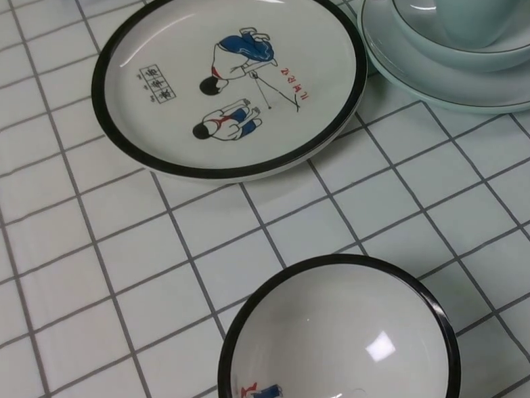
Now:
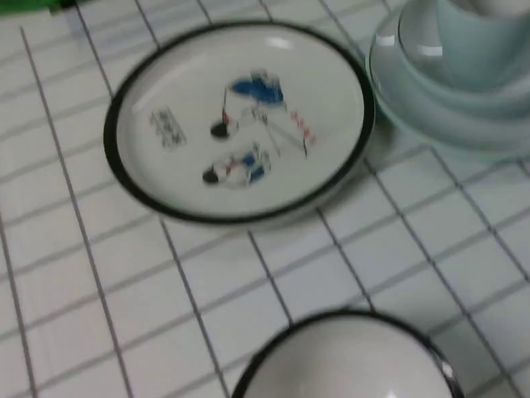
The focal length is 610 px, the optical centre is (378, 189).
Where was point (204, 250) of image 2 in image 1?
[196, 201]
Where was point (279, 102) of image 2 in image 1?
[270, 58]
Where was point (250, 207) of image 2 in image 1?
[241, 159]
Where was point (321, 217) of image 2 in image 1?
[313, 169]
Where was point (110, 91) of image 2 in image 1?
[97, 48]
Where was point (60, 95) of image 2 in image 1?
[46, 51]
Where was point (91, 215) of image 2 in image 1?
[81, 168]
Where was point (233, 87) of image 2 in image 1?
[222, 44]
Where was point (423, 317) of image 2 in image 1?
[414, 261]
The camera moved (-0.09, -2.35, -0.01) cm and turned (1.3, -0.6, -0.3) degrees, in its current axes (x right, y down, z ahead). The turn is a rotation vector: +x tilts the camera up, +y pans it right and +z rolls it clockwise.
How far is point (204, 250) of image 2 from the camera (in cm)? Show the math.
In image 1: (196, 201)
Lens distortion: small
Without the rotation = (196, 201) rotated by (-1.3, 0.6, 0.3) degrees = (203, 214)
Shift in y = 214 − 250 = -36 px
Pixels from centre = 214 − 189 = 25 px
Depth = (focal length × move down − pixels from centre × move ahead) ÷ shift = (610 × (-2.35) − 25 × (-0.01)) ÷ (-36) = (-1433.5 − (-0.25)) ÷ (-36) = -1433.25 ÷ (-36) = 39.8 cm
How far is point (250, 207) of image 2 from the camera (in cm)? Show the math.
In image 1: (241, 159)
Lens distortion: small
Without the rotation = (241, 159) rotated by (-1.3, 0.6, 0.3) degrees = (248, 172)
Shift in y = 172 − 207 = -35 px
Pixels from centre = 172 − 189 = -17 px
Depth = (focal length × move down − pixels from centre × move ahead) ÷ shift = (610 × (-2.35) − (-17) × (-0.01)) ÷ (-35) = (-1433.5 − 0.17) ÷ (-35) = -1433.67 ÷ (-35) = 41.0 cm
